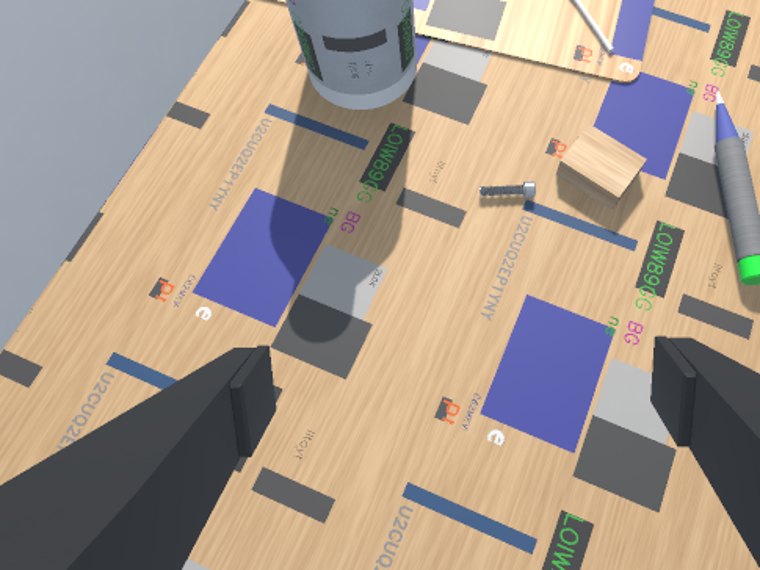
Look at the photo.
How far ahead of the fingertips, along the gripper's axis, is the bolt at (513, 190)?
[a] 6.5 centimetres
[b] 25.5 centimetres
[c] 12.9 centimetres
b
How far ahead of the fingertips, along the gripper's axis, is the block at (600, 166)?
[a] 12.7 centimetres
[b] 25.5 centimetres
b
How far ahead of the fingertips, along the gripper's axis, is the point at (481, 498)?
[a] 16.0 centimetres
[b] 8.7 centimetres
a
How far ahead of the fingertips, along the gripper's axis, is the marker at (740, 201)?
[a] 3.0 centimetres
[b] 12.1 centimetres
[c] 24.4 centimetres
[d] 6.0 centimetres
c
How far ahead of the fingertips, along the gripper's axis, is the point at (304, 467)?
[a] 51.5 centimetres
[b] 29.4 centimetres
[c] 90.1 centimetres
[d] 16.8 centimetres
d
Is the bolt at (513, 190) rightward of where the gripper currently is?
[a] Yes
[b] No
a
